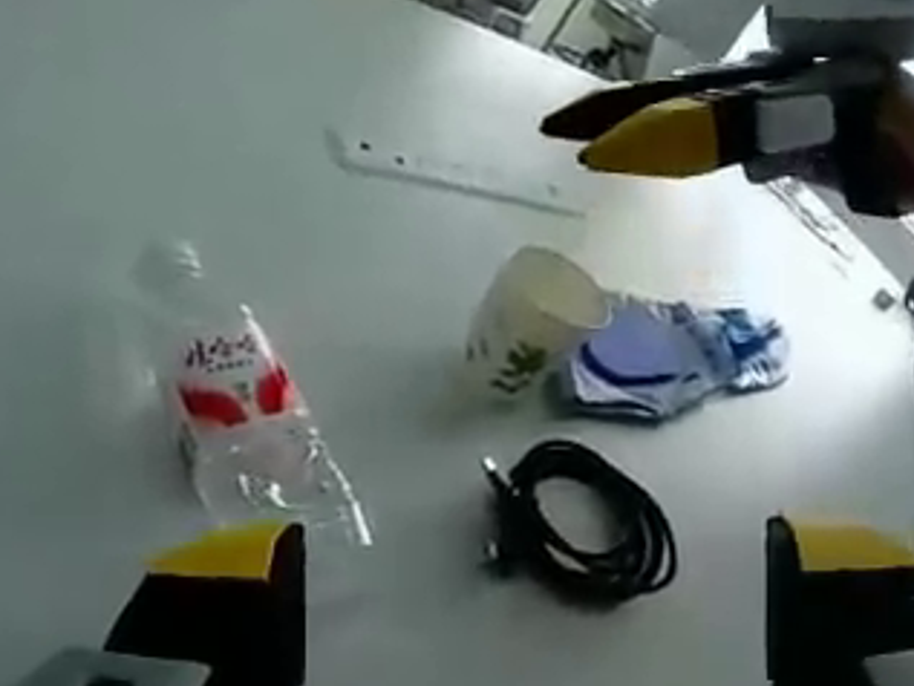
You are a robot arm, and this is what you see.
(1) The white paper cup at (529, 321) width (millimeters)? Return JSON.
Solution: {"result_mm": 53}
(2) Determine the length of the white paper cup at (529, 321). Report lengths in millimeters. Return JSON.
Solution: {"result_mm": 100}
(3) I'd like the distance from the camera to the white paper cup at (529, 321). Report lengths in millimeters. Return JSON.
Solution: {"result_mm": 329}
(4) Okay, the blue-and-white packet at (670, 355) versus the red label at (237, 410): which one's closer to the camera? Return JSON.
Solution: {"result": "red label"}
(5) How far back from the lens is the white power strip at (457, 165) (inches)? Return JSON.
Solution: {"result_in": 23.2}
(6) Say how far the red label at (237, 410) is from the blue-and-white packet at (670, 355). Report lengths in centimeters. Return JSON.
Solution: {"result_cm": 37.9}
